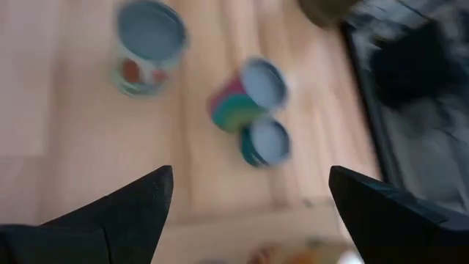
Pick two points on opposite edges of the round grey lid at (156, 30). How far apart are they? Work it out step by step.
Actual size: about 6.1 cm
Opposite edges: (118, 30), (185, 30)
Apparent size = 185 - 118 = 67 px
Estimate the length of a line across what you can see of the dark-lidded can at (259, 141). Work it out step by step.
Actual size: about 7.0 cm
Opposite edges: (240, 141), (290, 141)
Apparent size = 290 - 240 = 50 px
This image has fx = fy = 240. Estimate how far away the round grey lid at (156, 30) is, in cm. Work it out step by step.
Distance = focal length * actual size / apparent size = 240 * 6.1 / 67 = 21.9 cm
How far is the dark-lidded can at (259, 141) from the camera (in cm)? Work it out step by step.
Distance = focal length * actual size / apparent size = 240 * 7.0 / 50 = 33.6 cm
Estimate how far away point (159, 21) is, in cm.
22.4
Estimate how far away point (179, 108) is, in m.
0.29
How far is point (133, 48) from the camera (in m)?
0.20
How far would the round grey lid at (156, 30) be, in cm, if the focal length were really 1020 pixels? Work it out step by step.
Distance = focal length * actual size / apparent size = 1020 * 6.1 / 67 = 92.9 cm
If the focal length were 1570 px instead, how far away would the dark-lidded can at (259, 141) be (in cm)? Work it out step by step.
Distance = focal length * actual size / apparent size = 1570 * 7.0 / 50 = 219.8 cm
